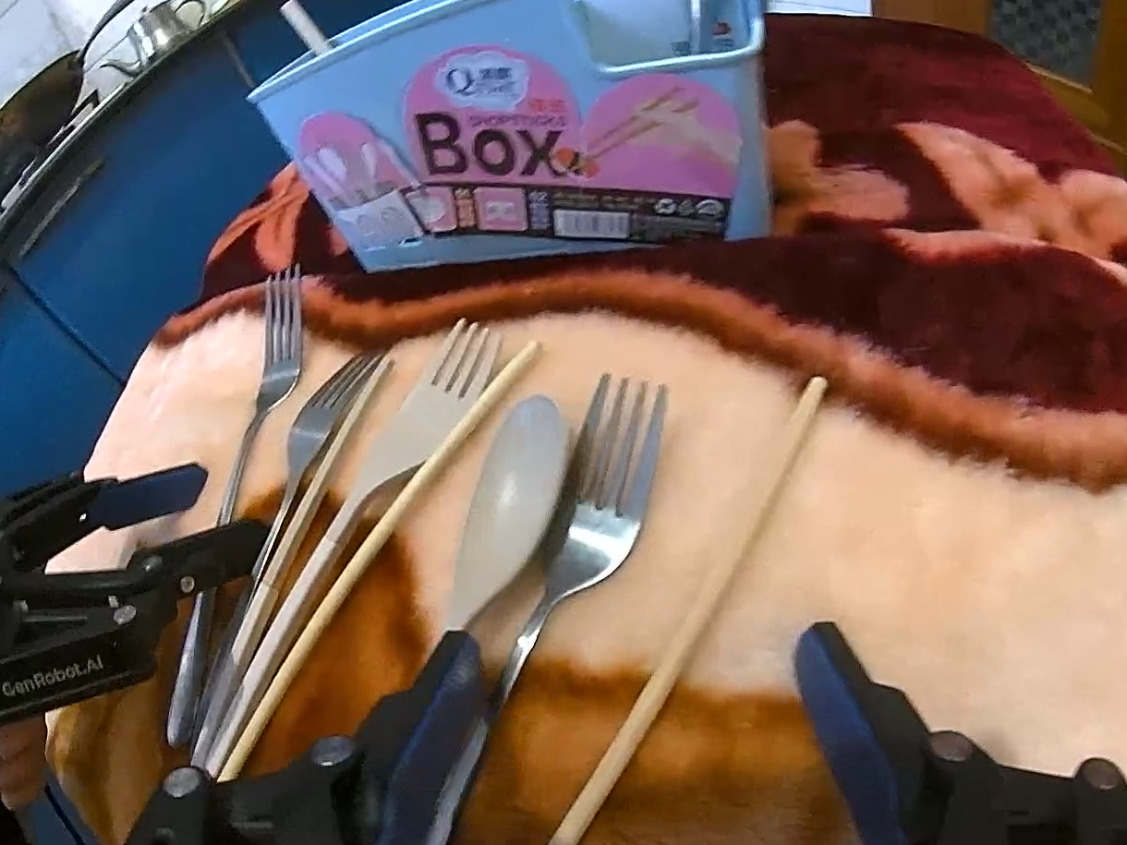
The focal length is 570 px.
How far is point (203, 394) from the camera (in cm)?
21.6
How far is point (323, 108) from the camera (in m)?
0.15
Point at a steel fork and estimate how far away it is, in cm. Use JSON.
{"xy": [282, 290], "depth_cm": 23.2}
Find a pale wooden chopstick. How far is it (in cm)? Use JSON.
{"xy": [523, 360], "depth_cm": 16.6}
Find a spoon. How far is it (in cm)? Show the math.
Position in the image: (518, 489)
Edge pixels: (475, 617), (549, 398)
Span in pixels = √((549 - 475)² + (617 - 398)²) = 231 px
Real span ≈ 5.7 cm
Distance from the camera = focal length × real span / span in pixels = 570 × 5.7 / 231 = 14.1 cm
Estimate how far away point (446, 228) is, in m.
0.20
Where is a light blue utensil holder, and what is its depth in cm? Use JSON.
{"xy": [533, 106], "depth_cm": 14.4}
